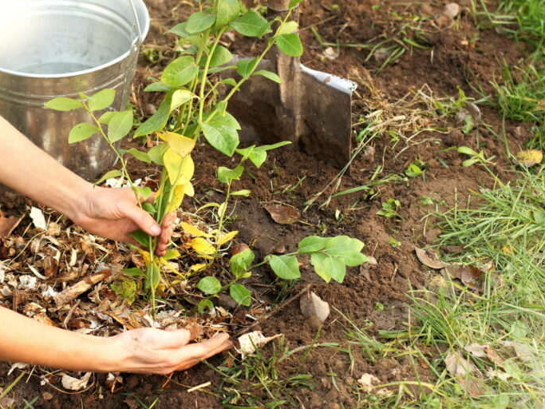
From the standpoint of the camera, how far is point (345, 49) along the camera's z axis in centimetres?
312

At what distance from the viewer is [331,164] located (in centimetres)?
257

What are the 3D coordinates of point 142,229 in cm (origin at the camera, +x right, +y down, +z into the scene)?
(-39, 8, 185)

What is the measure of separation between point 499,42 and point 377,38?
62 cm

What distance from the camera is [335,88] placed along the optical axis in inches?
94.7

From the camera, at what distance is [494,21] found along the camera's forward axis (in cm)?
326

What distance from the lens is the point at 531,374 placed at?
1.82 metres

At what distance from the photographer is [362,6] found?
3298 millimetres

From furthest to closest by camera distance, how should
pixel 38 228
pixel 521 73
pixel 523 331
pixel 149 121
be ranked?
pixel 521 73
pixel 38 228
pixel 523 331
pixel 149 121

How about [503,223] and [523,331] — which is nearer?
[523,331]

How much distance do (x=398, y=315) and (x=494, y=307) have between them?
1.04ft

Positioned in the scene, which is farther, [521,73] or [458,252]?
[521,73]

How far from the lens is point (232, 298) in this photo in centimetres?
208

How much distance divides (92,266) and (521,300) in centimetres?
145

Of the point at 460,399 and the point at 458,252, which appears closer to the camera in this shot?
the point at 460,399

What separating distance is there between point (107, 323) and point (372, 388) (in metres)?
0.86

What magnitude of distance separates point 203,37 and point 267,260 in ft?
2.38

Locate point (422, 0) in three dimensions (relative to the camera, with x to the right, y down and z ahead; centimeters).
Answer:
(80, -109, 336)

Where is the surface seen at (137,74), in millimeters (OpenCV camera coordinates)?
(-642, -617, 2953)

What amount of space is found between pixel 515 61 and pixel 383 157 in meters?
1.01

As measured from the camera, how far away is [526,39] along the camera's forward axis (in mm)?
3173

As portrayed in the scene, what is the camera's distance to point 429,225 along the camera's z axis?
7.64 feet

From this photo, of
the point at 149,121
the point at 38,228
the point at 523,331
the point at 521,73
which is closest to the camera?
the point at 149,121
